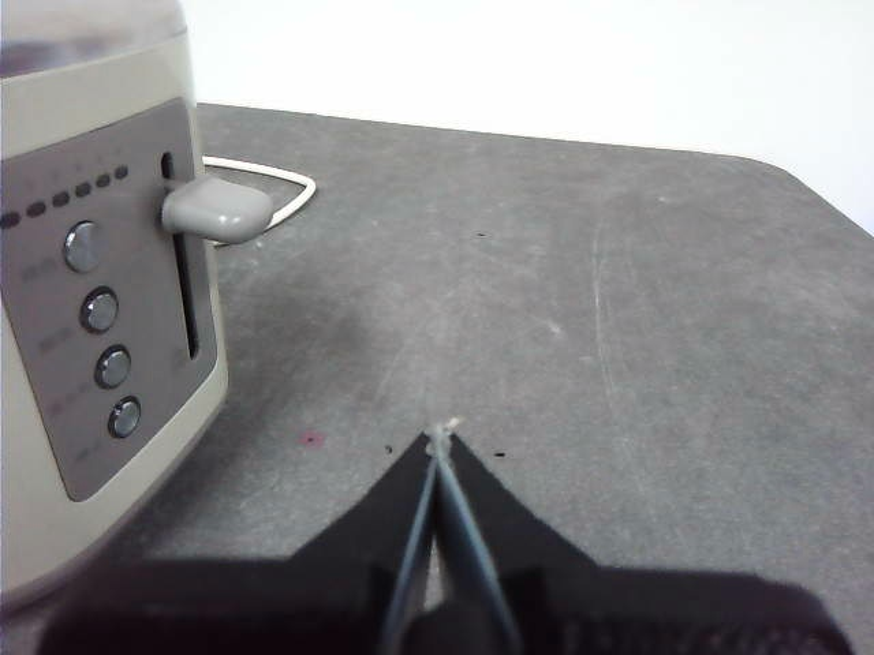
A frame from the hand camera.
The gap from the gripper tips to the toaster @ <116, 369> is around 12.0 cm.
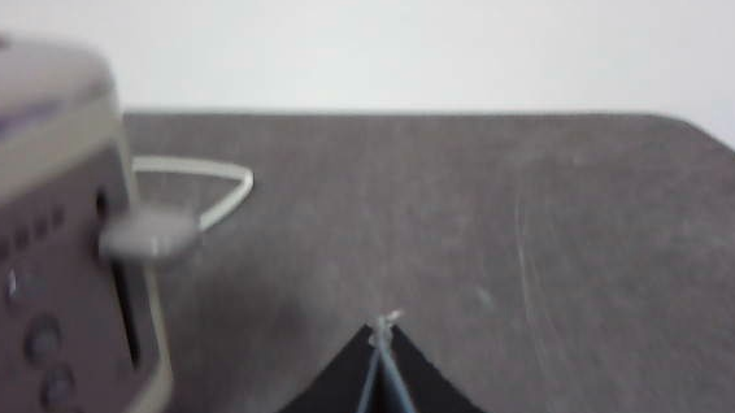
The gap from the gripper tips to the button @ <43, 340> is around 12.2 cm.
